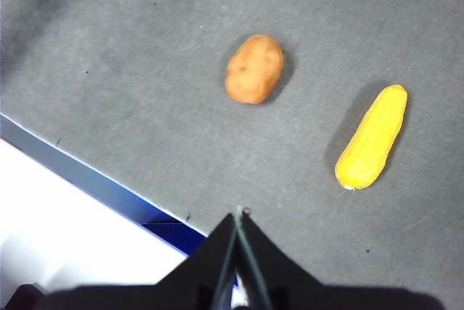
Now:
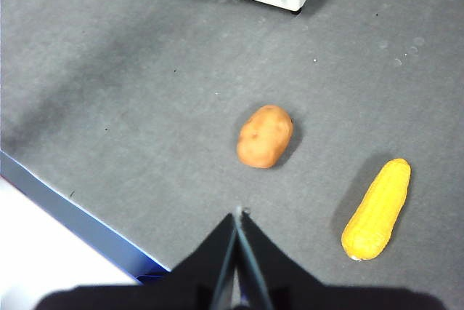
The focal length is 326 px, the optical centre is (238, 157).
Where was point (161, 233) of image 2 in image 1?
[153, 176]
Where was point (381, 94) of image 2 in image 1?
[378, 17]
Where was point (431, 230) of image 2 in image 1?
[427, 157]
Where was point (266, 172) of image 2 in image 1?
[256, 108]
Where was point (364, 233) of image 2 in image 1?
[358, 162]
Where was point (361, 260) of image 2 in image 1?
[355, 189]
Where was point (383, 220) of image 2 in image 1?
[378, 148]
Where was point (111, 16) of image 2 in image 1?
out of view
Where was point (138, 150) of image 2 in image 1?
[122, 92]
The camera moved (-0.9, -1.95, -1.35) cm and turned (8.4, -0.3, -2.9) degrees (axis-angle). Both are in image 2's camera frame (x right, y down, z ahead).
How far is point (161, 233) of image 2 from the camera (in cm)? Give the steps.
Same point in image 1: (153, 176)
Lens distortion: small
With the camera's turn undone = (153, 176) rotated by (-8.4, 0.3, 2.9) degrees = (151, 220)
Disparity in y = 220 - 233 = -13 px
Pixels from centre = 220 - 157 = 63 px
Depth = (focal length × move down - pixels from centre × move ahead) / disparity = (326 × (-1.95) - 63 × (-1.35)) / (-13) = (-635.7 - (-85.05)) / (-13) = -550.65 / (-13) = 42.4 cm
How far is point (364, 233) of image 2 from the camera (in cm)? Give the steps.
Same point in image 1: (358, 162)
Lens distortion: small
With the camera's turn undone = (358, 162) rotated by (-8.4, 0.3, 2.9) degrees = (360, 217)
Disparity in y = 217 - 233 = -16 px
Pixels from centre = 217 - 157 = 60 px
Depth = (focal length × move down - pixels from centre × move ahead) / disparity = (326 × (-1.95) - 60 × (-1.35)) / (-16) = (-635.7 - (-81)) / (-16) = -554.7 / (-16) = 34.7 cm
